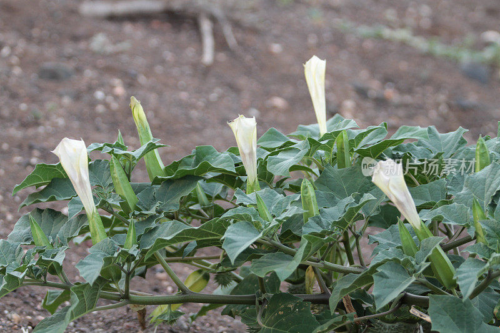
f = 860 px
Q1. How far away from the viewer does the green leaf located at (183,235) sit?
a: 28.9 inches
b: 20.3 inches
A1. a

Q2. What's the depth of the point at (497,258) in this frame?
a: 49.8 inches
b: 26.6 inches
A2. b

Q3. need distance the green leaf located at (183,235) to the white trumpet flower located at (80,181)
a: 19.9 inches
b: 9.2 inches
c: 4.2 inches
A3. c

Q4. How far is the thin stalk located at (218,300) from where the picture was taken?
a: 49.7 inches
b: 20.0 inches
c: 31.6 inches
A4. c

Q5. Please estimate how far the thin stalk located at (218,300) lies from the point at (423,159).
a: 9.8 inches
b: 15.8 inches
c: 25.4 inches
A5. a

